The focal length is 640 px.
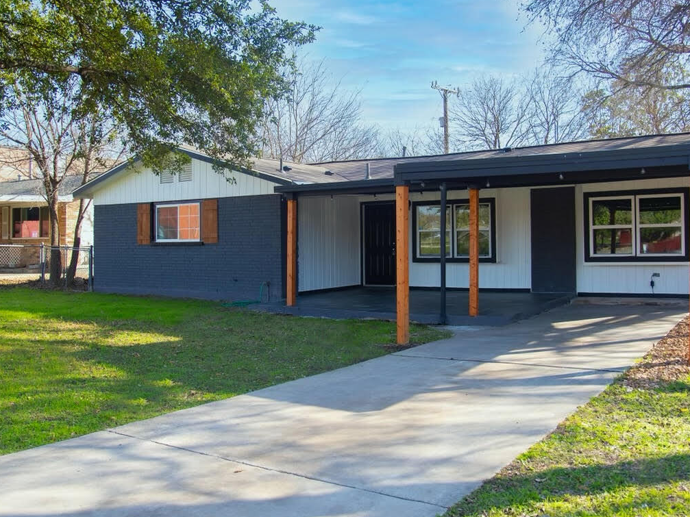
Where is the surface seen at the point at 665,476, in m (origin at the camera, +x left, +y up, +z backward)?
(-1.99, -1.35, -4.03)

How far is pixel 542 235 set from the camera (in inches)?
544

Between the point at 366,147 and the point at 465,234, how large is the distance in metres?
22.1

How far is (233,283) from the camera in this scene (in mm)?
14553

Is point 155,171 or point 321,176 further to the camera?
point 321,176

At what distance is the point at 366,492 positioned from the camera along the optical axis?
395cm

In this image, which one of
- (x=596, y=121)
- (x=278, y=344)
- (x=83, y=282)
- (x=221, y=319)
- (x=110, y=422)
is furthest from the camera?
(x=596, y=121)

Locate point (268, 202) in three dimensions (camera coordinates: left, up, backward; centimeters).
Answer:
(164, 122, -1390)

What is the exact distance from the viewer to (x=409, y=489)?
156 inches

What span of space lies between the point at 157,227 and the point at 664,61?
11.9m

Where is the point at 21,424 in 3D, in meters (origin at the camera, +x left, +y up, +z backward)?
(2.66, -1.36, -5.39)

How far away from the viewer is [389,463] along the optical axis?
444 cm

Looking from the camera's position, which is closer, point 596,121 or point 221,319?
point 221,319

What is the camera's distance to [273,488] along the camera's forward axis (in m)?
4.04

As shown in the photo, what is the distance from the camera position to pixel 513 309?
37.5ft

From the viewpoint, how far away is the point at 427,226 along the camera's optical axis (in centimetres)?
1504

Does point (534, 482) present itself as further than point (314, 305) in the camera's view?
No

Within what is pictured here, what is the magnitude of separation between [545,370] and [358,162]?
40.9 ft

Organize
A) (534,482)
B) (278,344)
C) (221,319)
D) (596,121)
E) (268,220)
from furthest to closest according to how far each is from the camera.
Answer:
(596,121), (268,220), (221,319), (278,344), (534,482)

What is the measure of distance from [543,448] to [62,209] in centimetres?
2465

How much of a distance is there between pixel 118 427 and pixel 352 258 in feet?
35.0

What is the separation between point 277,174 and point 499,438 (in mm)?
9616

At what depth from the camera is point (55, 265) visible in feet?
60.0
